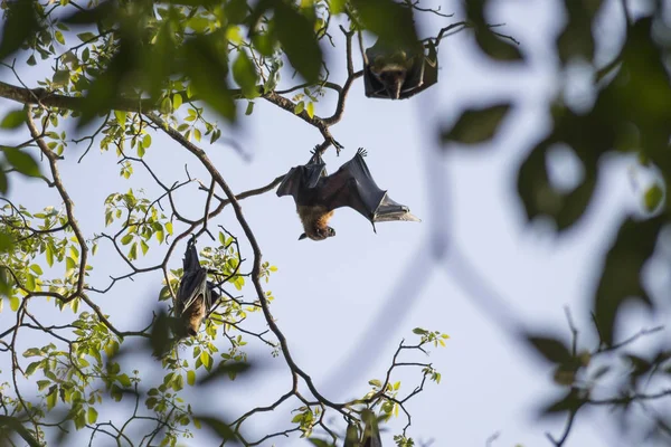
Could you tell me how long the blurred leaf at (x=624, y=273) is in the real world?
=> ~96 millimetres.
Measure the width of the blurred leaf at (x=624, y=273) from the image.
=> ~41 millimetres.
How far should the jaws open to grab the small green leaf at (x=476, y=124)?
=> ~27 millimetres.
